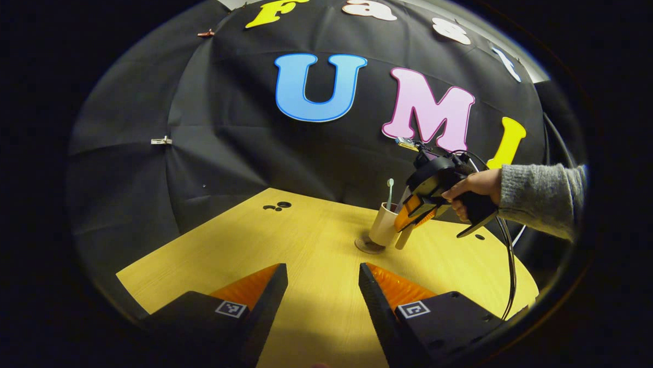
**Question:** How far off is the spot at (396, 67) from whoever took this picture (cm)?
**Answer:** roughly 44.3 cm

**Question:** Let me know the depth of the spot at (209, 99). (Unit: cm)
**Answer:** roughly 51.1 cm

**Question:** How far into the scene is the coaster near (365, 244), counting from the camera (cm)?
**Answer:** roughly 44.6 cm

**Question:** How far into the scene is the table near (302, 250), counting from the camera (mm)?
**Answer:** roughly 387 mm

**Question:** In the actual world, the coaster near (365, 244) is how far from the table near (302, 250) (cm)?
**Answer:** roughly 17.5 cm

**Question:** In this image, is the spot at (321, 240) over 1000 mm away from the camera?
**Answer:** no

